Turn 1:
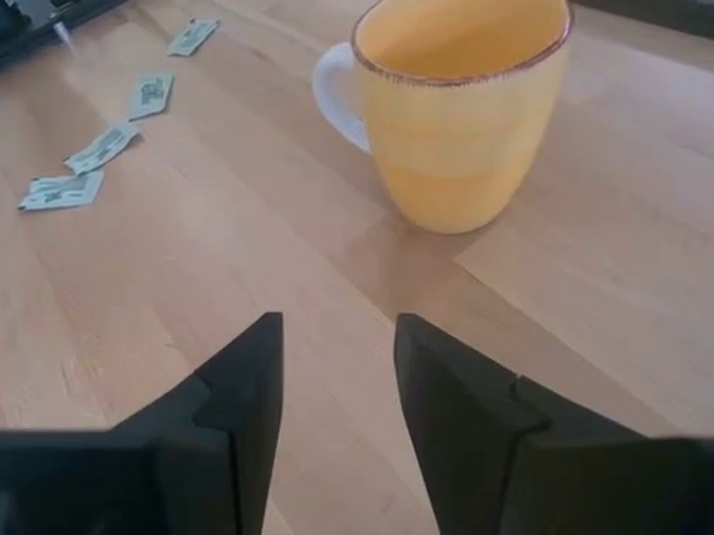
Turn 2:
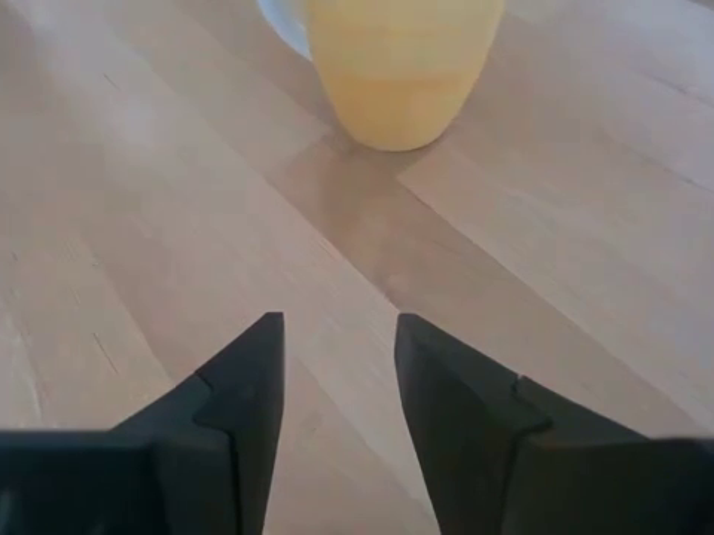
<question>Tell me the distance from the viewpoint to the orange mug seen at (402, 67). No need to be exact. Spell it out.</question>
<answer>nineteen centimetres</answer>
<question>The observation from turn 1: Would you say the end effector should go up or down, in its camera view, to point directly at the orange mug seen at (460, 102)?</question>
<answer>up</answer>
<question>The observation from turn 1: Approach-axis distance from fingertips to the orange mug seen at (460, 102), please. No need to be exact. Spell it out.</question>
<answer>ten centimetres</answer>
